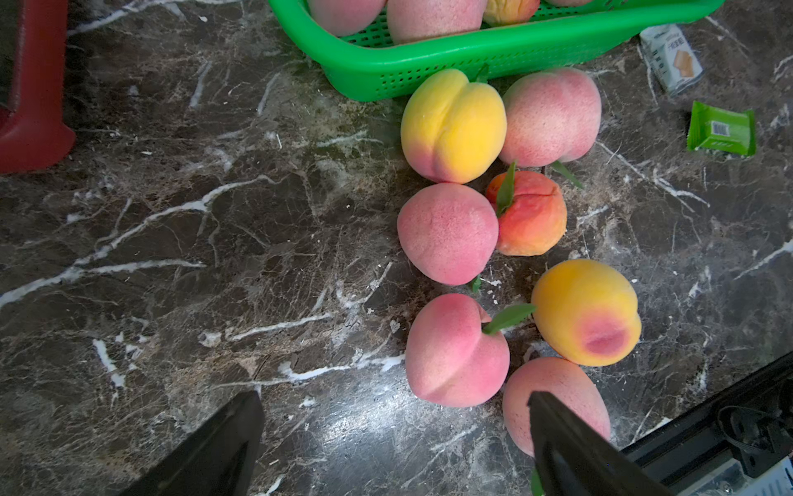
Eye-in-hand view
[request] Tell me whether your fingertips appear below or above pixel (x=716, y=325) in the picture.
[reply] Below.
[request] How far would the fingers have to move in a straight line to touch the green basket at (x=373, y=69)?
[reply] About 166 mm.
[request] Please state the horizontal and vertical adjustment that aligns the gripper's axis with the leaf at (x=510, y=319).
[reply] Right by 83 mm; down by 44 mm.
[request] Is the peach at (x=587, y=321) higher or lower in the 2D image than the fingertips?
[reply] Higher.
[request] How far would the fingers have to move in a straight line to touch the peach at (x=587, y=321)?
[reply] About 183 mm.
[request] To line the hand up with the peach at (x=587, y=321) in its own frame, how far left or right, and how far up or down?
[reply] Right by 145 mm; down by 52 mm.
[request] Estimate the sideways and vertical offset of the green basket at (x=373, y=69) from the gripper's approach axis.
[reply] Left by 12 mm; up by 101 mm.
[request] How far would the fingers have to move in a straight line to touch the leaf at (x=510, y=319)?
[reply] About 131 mm.
